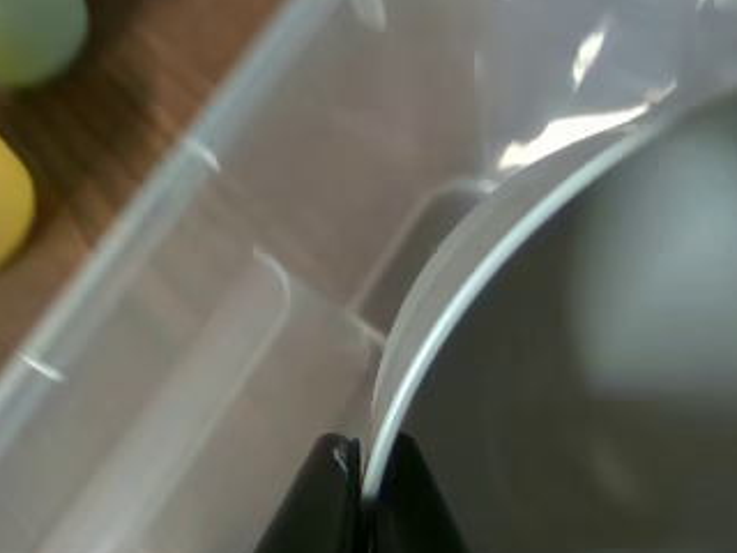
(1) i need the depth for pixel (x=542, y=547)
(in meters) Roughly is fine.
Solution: 0.13 m
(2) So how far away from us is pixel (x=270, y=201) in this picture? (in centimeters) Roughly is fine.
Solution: 17 cm
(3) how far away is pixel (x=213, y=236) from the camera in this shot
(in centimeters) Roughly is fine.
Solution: 16 cm
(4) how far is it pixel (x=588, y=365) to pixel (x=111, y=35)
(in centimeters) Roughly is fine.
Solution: 27 cm
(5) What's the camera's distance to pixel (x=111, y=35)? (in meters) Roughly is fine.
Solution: 0.32 m
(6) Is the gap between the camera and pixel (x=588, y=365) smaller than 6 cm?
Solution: no
